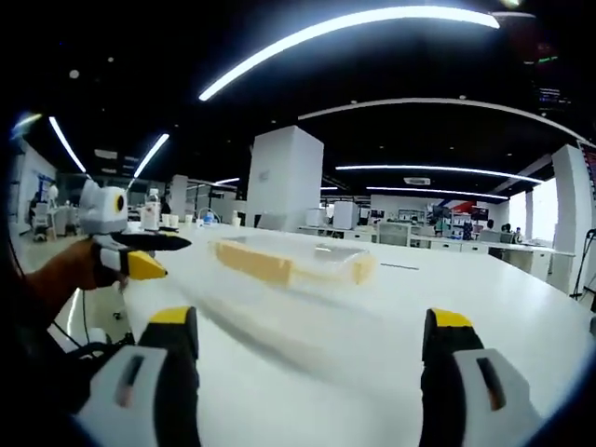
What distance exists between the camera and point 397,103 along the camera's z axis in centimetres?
239.5

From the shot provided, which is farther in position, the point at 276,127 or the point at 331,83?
the point at 276,127

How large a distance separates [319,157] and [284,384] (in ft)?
13.912

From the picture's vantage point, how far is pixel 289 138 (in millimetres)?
3392

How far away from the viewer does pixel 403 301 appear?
260mm

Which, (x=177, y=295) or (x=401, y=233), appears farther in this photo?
(x=401, y=233)

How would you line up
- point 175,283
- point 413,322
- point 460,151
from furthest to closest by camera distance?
point 460,151
point 175,283
point 413,322

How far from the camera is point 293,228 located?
136.19 inches

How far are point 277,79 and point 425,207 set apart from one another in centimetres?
472.3

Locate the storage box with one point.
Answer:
(293, 261)

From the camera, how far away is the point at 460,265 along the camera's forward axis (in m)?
0.511

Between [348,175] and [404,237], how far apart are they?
10.839ft

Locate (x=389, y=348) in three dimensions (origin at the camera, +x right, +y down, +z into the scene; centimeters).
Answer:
(7.7, 11.4, 14.5)

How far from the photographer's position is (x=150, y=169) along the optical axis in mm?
4653

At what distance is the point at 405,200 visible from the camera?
16.411 ft

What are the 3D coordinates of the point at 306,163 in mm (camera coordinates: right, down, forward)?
(-5, -1210, 3682)

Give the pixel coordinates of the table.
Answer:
[484, 298]

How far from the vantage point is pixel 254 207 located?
148.00 inches

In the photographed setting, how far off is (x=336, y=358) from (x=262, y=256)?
0.383 feet
